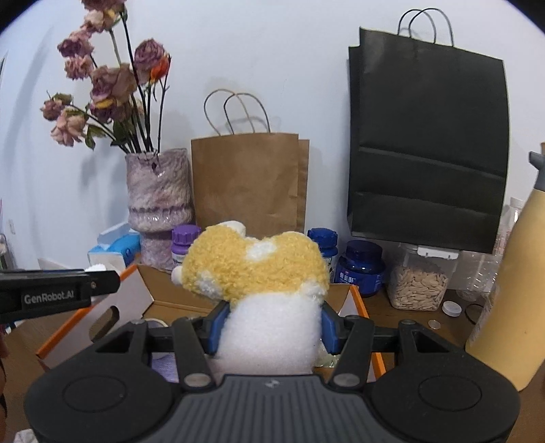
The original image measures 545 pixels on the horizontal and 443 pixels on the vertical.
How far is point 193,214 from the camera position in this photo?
481 millimetres

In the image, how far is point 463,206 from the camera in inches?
11.59

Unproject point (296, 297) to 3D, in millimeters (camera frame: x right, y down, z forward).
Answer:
(11, 25, 121)

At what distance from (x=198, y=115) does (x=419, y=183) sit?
1.394ft

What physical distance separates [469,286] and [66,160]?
1169 mm

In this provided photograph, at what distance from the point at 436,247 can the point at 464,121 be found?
0.20 metres

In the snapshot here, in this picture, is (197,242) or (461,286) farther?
(461,286)

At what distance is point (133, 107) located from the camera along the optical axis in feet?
1.10

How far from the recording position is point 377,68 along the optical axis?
0.894ft

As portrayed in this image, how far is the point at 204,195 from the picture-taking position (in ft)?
1.47

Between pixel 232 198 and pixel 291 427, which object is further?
pixel 232 198

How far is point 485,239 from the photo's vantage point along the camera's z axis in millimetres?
294

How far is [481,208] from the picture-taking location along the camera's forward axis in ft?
0.93

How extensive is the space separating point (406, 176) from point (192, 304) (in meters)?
0.37

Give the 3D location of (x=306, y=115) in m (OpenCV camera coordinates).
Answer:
(0.060, -0.237, 0.412)

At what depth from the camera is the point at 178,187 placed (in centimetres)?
43.1

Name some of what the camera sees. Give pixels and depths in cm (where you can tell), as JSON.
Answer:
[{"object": "black paper bag", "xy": [426, 143], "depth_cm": 28.7}, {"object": "cream-yellow thermos jug", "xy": [511, 300]}, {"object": "fluffy yellow-and-white plush toy", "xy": [259, 273], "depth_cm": 13.0}]

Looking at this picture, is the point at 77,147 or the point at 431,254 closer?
the point at 431,254
